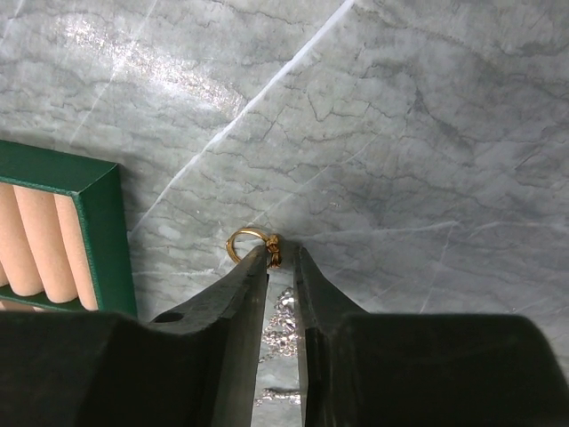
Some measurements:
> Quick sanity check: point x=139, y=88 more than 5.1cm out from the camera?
Yep
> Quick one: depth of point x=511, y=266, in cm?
13.9cm
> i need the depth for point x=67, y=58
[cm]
12.0cm
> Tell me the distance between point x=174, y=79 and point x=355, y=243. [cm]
9.2cm
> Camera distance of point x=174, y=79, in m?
0.119m
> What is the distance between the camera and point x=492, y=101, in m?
0.109m
